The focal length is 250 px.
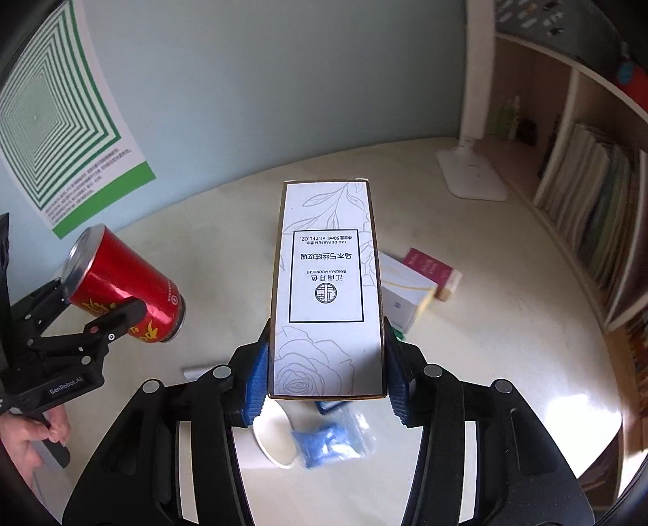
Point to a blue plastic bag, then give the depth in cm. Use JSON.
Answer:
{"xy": [328, 441], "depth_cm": 18.5}

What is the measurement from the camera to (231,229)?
394 mm

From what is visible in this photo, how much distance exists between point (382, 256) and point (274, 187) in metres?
0.268

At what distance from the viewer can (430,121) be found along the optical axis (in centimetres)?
44.6

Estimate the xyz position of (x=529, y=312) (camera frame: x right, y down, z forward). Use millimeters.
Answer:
(254, 61, 230)

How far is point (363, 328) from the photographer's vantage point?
3.67 inches

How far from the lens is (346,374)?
8.7 centimetres

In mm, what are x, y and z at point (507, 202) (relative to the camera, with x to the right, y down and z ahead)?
(308, -106, 334)

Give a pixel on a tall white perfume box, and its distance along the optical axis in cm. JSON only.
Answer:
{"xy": [328, 283], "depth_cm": 10.2}

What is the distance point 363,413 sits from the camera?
0.212 metres

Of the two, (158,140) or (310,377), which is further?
(158,140)

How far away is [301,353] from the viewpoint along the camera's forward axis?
9.1 cm

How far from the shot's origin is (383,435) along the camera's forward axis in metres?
0.195

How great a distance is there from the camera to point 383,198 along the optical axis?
376 millimetres

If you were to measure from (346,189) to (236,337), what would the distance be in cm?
23.6

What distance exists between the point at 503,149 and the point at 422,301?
48.2 centimetres

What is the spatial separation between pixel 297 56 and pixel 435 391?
1.551 feet

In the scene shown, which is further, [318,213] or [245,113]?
[245,113]

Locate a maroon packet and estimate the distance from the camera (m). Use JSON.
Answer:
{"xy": [429, 267], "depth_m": 0.263}

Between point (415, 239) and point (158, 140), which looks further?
point (158, 140)

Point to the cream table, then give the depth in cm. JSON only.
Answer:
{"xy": [506, 323], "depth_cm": 23.2}
